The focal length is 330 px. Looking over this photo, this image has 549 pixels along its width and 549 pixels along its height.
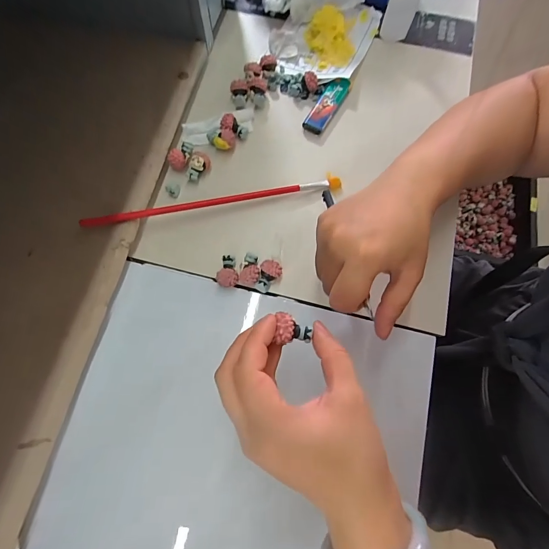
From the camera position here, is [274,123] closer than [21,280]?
No

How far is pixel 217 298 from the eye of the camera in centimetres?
30.1

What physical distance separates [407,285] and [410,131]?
0.748 ft

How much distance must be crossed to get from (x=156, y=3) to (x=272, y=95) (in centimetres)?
17.0

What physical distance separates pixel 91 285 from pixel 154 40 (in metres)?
0.296

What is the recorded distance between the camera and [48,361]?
0.900ft

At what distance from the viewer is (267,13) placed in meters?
0.400

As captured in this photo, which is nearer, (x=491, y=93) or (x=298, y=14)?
(x=491, y=93)

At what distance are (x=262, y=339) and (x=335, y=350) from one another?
4.5 centimetres

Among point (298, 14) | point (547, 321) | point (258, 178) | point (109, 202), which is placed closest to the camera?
point (547, 321)

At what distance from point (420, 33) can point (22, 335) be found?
0.537 m

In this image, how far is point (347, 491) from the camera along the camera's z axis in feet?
0.531

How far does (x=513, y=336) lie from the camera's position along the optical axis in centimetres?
28.7

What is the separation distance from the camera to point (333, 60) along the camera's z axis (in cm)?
37.9

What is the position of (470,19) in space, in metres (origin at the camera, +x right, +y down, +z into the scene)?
(0.246, -0.321, 0.408)

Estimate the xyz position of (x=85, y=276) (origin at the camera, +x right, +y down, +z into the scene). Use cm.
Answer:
(-16.8, 0.1, 28.9)

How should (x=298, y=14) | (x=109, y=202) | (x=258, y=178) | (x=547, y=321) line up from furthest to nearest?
(x=298, y=14) → (x=258, y=178) → (x=109, y=202) → (x=547, y=321)

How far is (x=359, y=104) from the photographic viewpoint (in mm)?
364

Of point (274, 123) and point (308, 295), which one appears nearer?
point (308, 295)

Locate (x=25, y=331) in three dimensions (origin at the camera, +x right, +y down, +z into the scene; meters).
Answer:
(-0.214, 0.049, 0.280)

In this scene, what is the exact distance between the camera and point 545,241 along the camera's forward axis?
33.90 inches

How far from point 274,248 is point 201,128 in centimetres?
15.9

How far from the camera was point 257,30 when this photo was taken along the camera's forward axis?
411 millimetres
